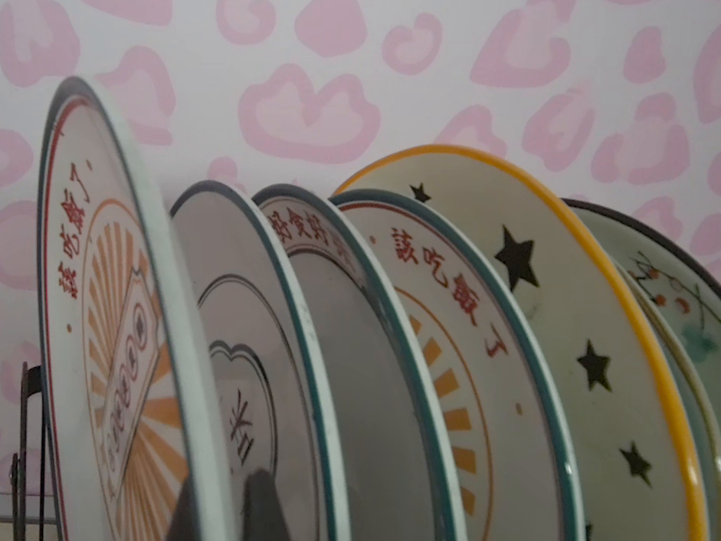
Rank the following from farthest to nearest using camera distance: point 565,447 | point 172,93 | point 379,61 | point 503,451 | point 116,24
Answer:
point 379,61 > point 172,93 > point 116,24 > point 503,451 > point 565,447

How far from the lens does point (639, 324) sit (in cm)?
16.1

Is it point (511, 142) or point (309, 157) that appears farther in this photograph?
point (511, 142)

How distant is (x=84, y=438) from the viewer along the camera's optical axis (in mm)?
176

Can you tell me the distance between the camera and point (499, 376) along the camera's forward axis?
0.191 meters

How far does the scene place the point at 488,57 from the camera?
0.380m

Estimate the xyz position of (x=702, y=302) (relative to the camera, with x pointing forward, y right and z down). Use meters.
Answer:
(0.242, 0.125, 0.009)

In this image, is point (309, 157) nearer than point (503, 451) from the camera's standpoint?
No

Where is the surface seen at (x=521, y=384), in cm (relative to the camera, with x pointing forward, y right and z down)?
(17.8, 4.5, 3.1)

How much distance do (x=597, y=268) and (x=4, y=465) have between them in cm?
49.9

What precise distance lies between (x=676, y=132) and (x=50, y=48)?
1.505ft

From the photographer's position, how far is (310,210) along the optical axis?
0.606 ft

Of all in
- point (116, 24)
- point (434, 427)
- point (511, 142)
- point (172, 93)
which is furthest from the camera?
point (511, 142)

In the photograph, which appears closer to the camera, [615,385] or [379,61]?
[615,385]

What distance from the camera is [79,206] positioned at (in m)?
0.149

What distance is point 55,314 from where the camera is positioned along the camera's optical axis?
18.3 cm

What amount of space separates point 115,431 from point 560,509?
0.127m

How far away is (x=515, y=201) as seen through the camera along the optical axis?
0.192 metres

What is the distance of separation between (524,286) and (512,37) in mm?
240

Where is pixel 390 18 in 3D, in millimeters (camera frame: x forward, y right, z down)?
(344, 18, -157)

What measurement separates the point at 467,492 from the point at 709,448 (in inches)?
2.84

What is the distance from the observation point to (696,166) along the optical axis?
0.479 metres

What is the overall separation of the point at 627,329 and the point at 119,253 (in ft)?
0.458
